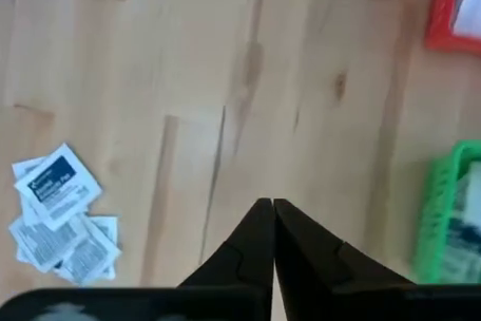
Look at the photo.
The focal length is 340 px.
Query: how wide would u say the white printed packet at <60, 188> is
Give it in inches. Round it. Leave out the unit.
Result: 2
